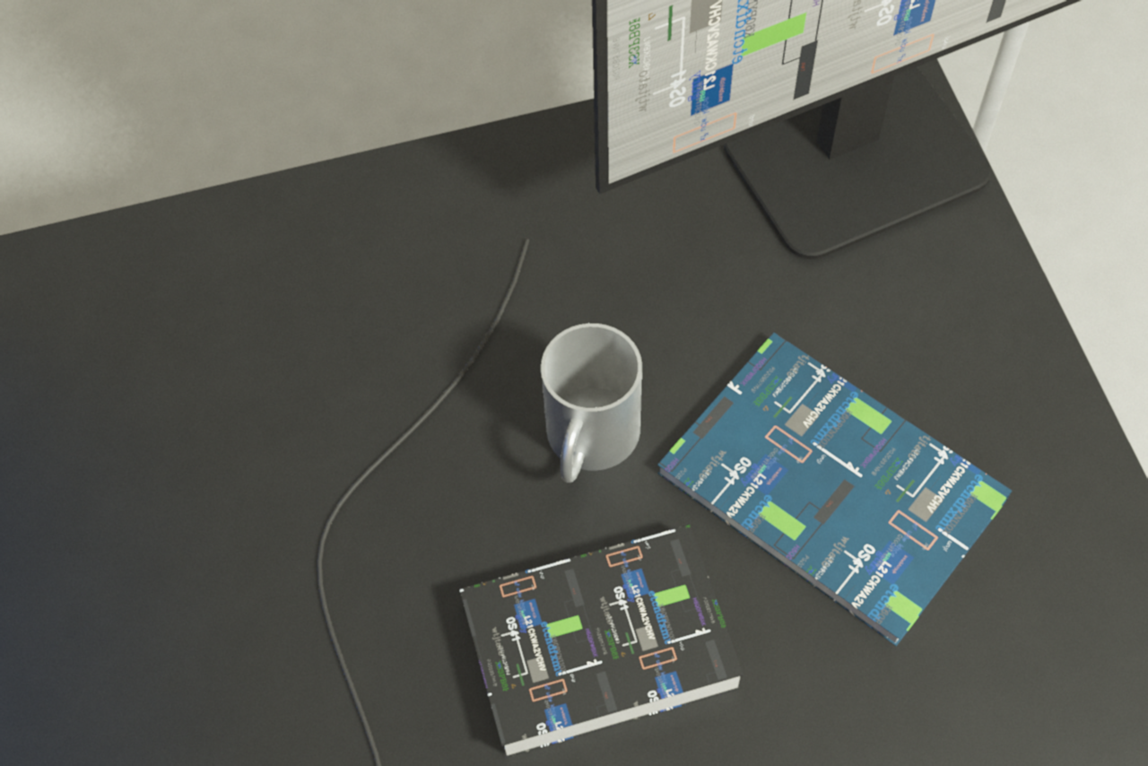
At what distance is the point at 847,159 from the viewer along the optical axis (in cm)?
148.0

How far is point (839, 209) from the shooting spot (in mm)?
1453

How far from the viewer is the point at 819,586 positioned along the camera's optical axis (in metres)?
1.278

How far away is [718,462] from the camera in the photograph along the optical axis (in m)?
1.320

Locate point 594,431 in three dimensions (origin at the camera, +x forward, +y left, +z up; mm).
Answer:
(1274, -17, -41)

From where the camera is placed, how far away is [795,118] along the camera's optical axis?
1.505 meters

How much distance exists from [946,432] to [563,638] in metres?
0.390

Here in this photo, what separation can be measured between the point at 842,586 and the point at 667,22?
0.476 metres

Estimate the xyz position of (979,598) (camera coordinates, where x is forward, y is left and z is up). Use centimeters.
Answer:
(127.4, -33.7, -17.9)

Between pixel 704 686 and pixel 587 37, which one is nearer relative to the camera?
pixel 704 686

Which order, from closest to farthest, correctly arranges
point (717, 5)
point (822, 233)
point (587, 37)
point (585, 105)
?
point (717, 5) < point (822, 233) < point (585, 105) < point (587, 37)

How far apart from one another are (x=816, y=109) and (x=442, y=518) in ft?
1.821

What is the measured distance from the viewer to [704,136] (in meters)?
1.333

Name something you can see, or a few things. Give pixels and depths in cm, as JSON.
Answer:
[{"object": "mug", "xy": [591, 382], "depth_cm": 136.5}]

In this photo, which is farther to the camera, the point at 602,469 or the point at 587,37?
the point at 587,37

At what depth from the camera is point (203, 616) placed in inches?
50.54

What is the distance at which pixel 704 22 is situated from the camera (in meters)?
1.201

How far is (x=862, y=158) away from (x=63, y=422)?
0.784 metres
